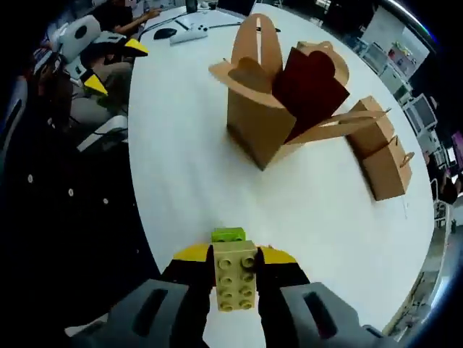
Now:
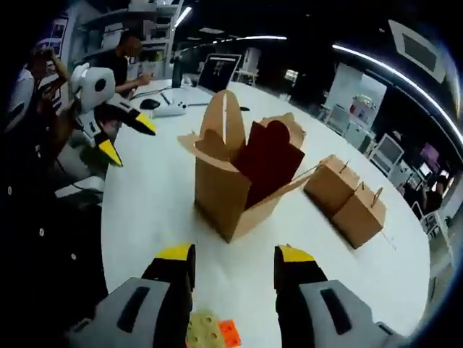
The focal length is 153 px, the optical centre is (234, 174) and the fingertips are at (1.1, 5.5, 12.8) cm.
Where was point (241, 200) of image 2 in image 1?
[283, 135]
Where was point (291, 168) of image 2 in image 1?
[334, 104]
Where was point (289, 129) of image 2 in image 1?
[334, 64]
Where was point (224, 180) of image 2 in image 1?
[267, 115]
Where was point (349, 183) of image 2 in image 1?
[385, 133]
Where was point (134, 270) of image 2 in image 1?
[168, 204]
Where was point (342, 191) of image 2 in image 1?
[377, 139]
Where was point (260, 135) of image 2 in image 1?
[301, 63]
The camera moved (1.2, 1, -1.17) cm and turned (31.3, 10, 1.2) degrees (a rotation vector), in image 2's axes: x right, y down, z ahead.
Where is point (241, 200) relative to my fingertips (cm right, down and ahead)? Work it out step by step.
Same point in image 1: (283, 135)
Lens distortion: too large to triangulate
Estimated depth ≈ 14.5 cm
Right of the camera = (x − centre x) × depth ÷ focal length = (241 − 234) × 14.5 ÷ 153 = 0.7 cm
Down from the camera = (y − centre y) × depth ÷ focal length = (200 − 174) × 14.5 ÷ 153 = 2.5 cm
From the fingertips = (right, down, depth) − fingertips = (0.7, 2.5, 14.5) − (1.1, 5.5, 12.8) = (-0.4, -3.0, 1.7) cm
Between the fingers? no
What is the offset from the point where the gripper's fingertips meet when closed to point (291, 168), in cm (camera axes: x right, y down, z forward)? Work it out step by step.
Same point in image 1: (334, 104)
Lens distortion: too large to triangulate
Estimated depth ≈ 19.3 cm
Right of the camera ≈ 7.6 cm
Down from the camera ≈ -0.8 cm
From the fingertips = (right, down, depth) − fingertips = (7.6, -0.8, 19.3) − (1.1, 5.5, 12.8) = (6.5, -6.3, 6.5) cm
Between the fingers? no
